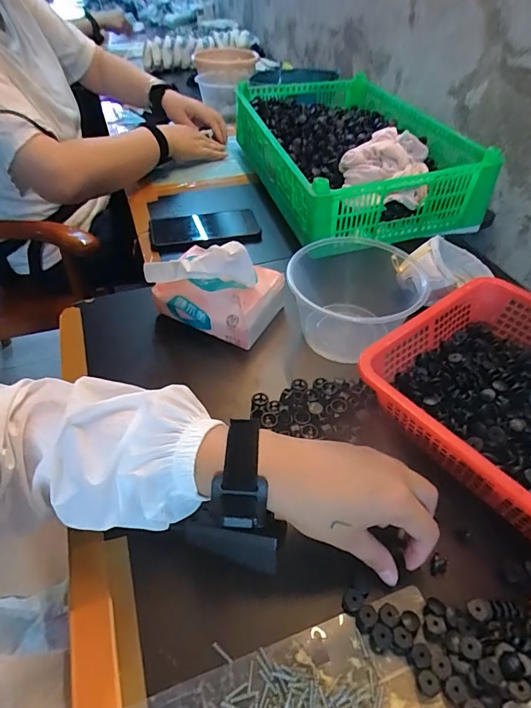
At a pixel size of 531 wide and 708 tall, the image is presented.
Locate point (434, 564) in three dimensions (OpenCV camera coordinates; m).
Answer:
(0.129, 0.160, 0.313)

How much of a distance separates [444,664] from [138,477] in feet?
0.766

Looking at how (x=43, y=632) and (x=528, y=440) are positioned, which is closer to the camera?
(x=528, y=440)

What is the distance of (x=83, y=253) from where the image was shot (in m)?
0.816

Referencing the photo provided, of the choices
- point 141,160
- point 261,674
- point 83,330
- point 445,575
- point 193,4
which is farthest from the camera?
point 193,4

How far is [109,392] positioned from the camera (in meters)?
0.315

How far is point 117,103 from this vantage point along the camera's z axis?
946 mm

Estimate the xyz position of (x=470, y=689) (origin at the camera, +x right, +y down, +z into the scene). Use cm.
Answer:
(13.0, 21.2, 26.0)

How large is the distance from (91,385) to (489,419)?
1.091ft

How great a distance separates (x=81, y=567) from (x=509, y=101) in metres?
0.827

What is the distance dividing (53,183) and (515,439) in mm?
675

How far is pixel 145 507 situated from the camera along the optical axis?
275 millimetres

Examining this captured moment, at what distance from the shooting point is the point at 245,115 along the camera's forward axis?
2.672 ft

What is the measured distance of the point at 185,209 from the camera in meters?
0.678

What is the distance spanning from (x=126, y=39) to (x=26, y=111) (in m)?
0.878

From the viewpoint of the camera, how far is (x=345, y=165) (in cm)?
63.3

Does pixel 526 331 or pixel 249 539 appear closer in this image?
pixel 249 539

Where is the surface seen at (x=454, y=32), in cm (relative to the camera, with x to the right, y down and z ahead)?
(32.9, -56.0, 71.6)

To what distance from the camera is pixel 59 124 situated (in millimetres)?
763

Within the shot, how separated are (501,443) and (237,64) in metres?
1.093

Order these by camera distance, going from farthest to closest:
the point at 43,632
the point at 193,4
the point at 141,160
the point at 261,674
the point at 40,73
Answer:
the point at 193,4, the point at 40,73, the point at 141,160, the point at 43,632, the point at 261,674

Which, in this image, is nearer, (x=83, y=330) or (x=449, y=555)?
(x=449, y=555)

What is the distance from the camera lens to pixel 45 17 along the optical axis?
2.375 feet
